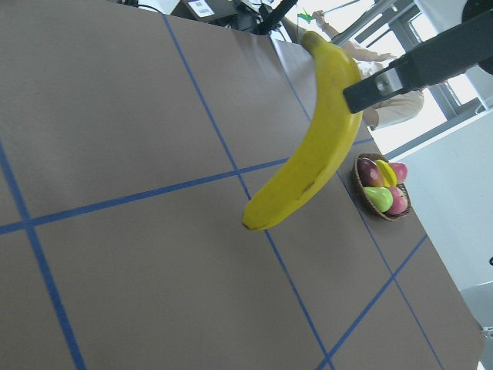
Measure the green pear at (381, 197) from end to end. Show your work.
True size ≈ 7.1 cm
Endpoints: (374, 187), (389, 208)
Size in pixels = √((389 - 374)² + (208 - 187)²) = 26 px
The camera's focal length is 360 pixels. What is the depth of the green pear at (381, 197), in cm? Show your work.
Depth = focal length · true size / size in pixels = 360 · 7.1 / 26 = 98.3 cm
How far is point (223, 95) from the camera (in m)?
0.811
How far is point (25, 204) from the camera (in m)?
0.435
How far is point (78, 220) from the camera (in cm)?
47.1
